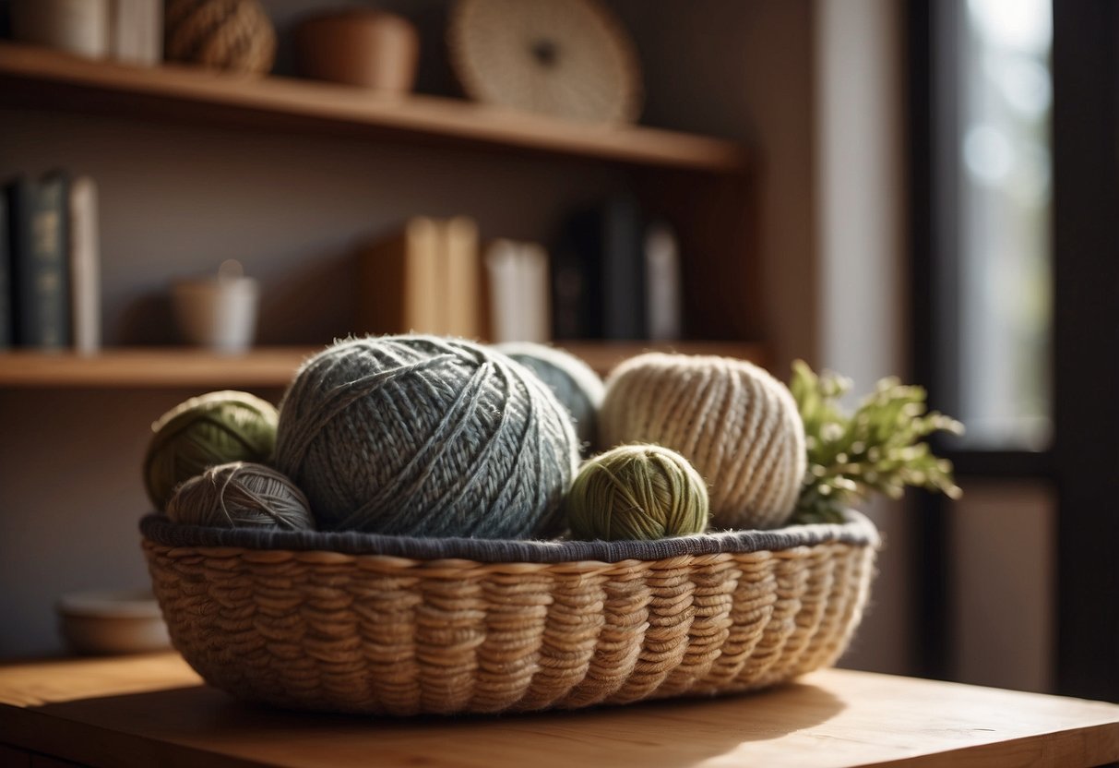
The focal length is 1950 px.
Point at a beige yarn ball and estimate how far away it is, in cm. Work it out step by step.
Position in the image: (715, 429)
Endpoints: (619, 366), (798, 487)
Size in the image = √((798 − 619)² + (487 − 366)²) = 216 px
Real size ≈ 11.2 cm
Depth = focal length × real size ÷ size in the image = 1950 × 11.2 ÷ 216 = 101.1 cm
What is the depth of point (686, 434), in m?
1.009
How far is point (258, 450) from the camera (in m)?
1.053
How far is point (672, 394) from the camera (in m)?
1.017
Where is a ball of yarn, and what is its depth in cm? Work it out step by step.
Position in the image: (425, 440)
Endpoints: (279, 415), (576, 464)
Size in the image = √((576 − 279)² + (464 − 415)²) = 301 px
Real size ≈ 14.5 cm
Depth = focal length × real size ÷ size in the image = 1950 × 14.5 ÷ 301 = 93.9 cm
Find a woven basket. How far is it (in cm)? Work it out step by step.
Position in the image: (505, 614)
Endpoints: (163, 614), (857, 614)
Size in the image = 857 − 163 = 694 px
Real size ≈ 33.3 cm
Depth = focal length × real size ÷ size in the image = 1950 × 33.3 ÷ 694 = 93.6 cm
